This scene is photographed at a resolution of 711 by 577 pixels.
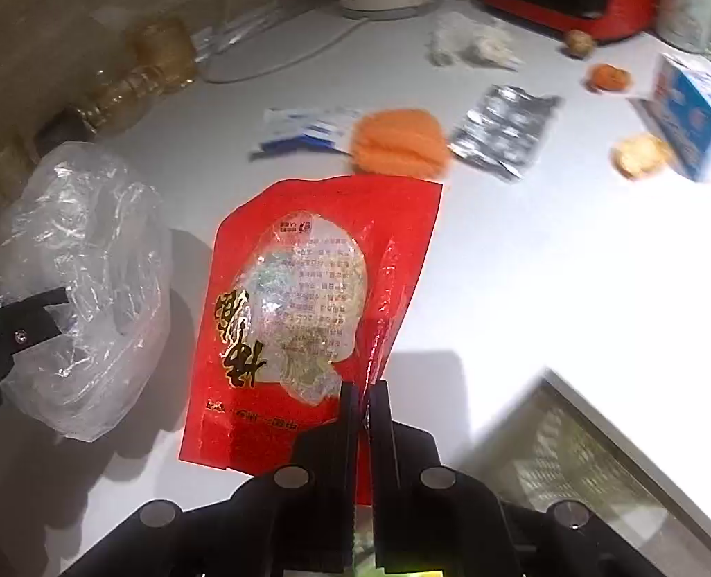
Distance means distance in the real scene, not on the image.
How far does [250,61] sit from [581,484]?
55.5cm

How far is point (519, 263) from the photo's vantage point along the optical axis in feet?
0.822

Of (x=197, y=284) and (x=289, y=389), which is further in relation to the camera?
(x=197, y=284)

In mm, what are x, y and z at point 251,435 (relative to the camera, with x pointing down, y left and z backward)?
(48, 34, -132)

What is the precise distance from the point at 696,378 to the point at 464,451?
0.477 feet

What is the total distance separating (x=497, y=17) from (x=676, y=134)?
30.3cm

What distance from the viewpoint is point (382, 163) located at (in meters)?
0.290

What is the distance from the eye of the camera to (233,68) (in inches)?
19.04

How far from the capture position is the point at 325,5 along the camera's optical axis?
22.31 inches

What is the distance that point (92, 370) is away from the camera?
139 millimetres

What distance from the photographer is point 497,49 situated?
1.197 feet

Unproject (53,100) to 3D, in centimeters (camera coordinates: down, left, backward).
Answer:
(-24.9, 40.1, -42.2)

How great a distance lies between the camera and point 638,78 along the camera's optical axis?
343mm

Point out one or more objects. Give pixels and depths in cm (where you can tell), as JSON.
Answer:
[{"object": "orange foam net", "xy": [402, 144]}, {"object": "red snack pouch", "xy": [322, 310], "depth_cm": 13.7}, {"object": "blue-white carton", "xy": [696, 116], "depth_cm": 23.6}, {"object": "white-blue wrapper", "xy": [308, 127], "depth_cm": 33.4}, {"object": "foil blister pack", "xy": [506, 130], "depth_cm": 31.9}, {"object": "crumpled tissue", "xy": [468, 40], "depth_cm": 38.0}]

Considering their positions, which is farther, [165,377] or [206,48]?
[206,48]

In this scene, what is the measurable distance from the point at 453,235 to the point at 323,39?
14.59 inches

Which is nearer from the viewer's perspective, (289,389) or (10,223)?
(289,389)

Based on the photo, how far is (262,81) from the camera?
444mm
